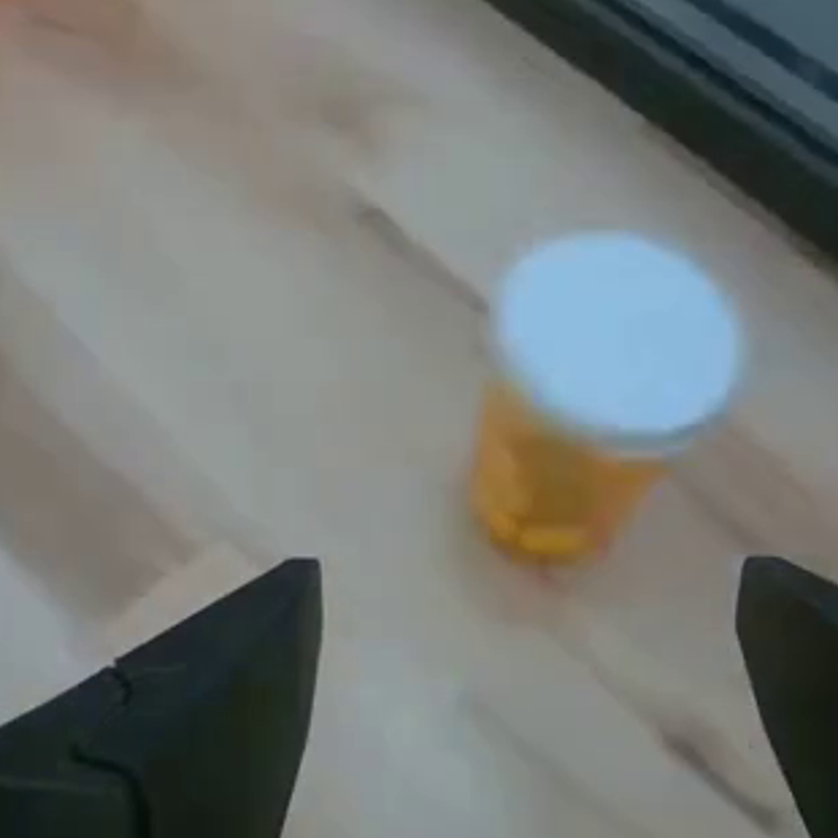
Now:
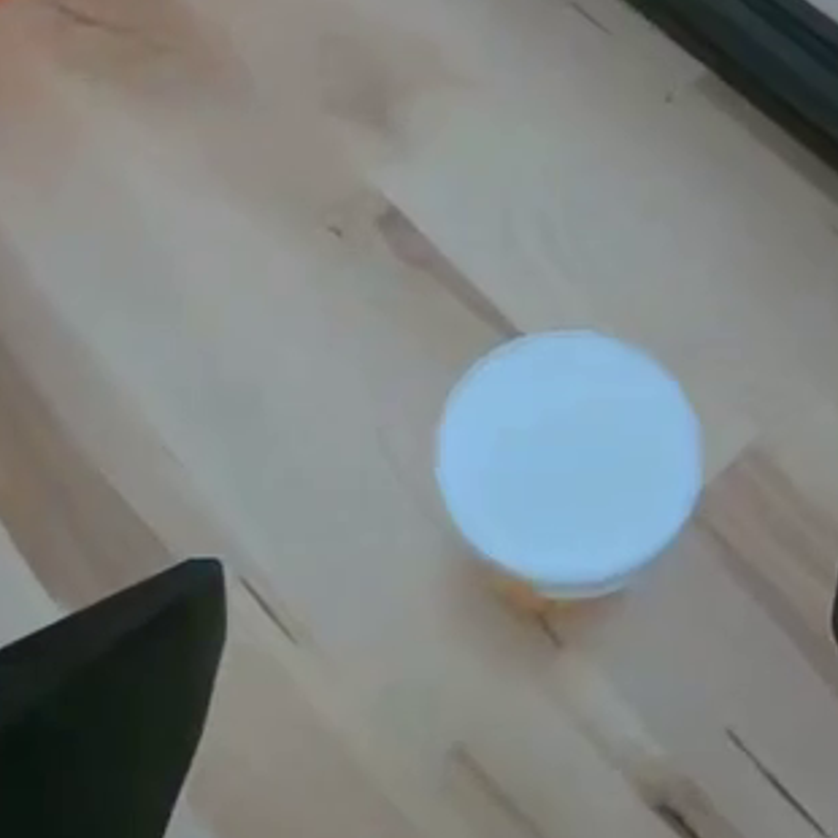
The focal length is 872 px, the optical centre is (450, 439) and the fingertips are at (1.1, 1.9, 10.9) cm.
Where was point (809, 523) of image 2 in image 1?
[782, 485]
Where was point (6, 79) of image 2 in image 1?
out of view
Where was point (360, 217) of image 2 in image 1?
[339, 212]
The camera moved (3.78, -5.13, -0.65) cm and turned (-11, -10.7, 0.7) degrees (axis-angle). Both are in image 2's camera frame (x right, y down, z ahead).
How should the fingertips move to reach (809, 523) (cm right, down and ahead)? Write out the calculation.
Match in image 1: (782, 485)
Lens distortion: small
Without the rotation = (782, 485) rotated by (11, 10.7, -0.7) degrees = (989, 307)
Parallax in y = 307 - 523 = -216 px
Pixels from centre = 307 - 439 = -132 px
Depth = (focal length · move down - pixels from centre · move ahead) / parallax = (872 · (-5.13) - (-132) · (-0.65)) / (-216) = (-4473.36 - 85.8) / (-216) = -4559.16 / (-216) = 21.1 cm
Right of the camera = (x - centre x) · depth / focal length = (809 - 450) · 21.1 / 872 = 8.7 cm
Down from the camera = (y - centre y) · depth / focal length = (523 - 439) · 21.1 / 872 = 2.0 cm
From the fingertips = (right, down, depth) - fingertips = (8.7, 2.0, 21.1) - (1.1, 1.9, 10.9) = (7.6, 0.1, 10.2) cm
Between the fingers? no
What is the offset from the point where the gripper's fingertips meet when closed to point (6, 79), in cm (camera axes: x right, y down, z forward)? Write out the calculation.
Match in image 1: out of view, so can't triangulate
Depth by eye ≈ 26.7 cm
Right of the camera = (x - centre x) · depth / focal length = (6 - 450) · 26.7 / 872 = -13.6 cm
Down from the camera = (y - centre y) · depth / focal length = (79 - 439) · 26.7 / 872 = -11.0 cm
From the fingertips = (right, down, depth) - fingertips = (-13.6, -11.0, 26.7) - (1.1, 1.9, 10.9) = (-14.7, -12.9, 15.8) cm
Between the fingers? no
